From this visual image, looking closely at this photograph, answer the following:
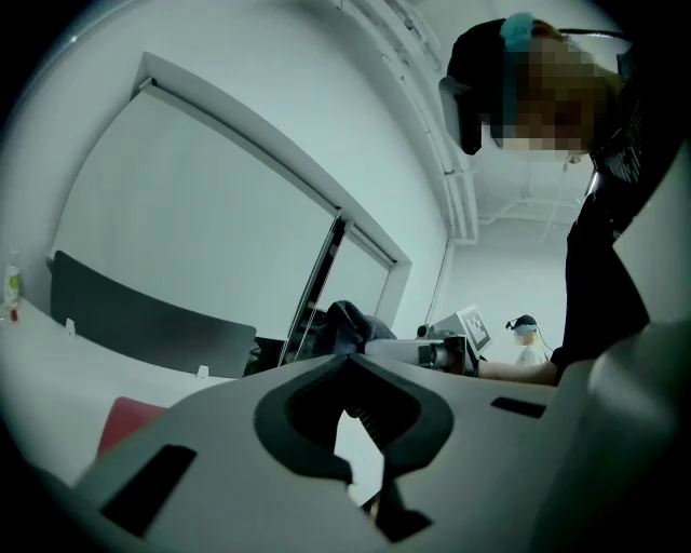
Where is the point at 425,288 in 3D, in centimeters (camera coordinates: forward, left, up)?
(212.2, -108.3, -17.4)

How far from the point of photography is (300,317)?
1246 millimetres

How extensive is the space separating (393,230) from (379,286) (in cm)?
64.2

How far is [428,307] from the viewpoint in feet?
7.322

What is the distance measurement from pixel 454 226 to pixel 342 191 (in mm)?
2194

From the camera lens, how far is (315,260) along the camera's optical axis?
1.238 meters

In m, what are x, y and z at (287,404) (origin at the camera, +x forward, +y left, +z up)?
(0.056, 0.025, -0.054)

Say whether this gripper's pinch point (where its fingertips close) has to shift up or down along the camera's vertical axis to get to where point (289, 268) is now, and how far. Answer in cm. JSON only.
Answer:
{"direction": "up", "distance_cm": 10.9}

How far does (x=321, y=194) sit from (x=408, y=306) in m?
1.525

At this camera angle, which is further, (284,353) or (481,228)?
(481,228)

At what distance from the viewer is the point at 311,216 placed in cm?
115.6

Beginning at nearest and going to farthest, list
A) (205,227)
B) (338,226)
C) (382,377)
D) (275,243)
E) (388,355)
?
(382,377) < (388,355) < (205,227) < (275,243) < (338,226)

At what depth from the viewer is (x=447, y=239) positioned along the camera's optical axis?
2548 mm

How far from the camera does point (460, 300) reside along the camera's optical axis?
2.229 m

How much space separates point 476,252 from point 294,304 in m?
2.878

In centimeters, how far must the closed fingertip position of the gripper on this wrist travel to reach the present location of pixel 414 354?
8.9

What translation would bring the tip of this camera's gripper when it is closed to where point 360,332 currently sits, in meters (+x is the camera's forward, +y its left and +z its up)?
(0.071, -0.007, -0.011)

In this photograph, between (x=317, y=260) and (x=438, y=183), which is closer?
(x=317, y=260)

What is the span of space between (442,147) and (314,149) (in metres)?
1.650

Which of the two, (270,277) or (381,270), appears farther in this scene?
(381,270)

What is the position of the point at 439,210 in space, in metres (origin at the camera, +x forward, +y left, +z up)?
(2.246, -1.441, 1.034)

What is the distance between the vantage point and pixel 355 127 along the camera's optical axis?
1.042 meters

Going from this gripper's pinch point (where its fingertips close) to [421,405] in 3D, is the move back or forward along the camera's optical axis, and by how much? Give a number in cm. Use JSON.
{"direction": "back", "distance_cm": 5.9}

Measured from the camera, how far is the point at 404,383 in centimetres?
6.7

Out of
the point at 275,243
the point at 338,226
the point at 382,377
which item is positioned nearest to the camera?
the point at 382,377

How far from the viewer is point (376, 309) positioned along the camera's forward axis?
1817 mm

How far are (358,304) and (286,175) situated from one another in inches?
50.95
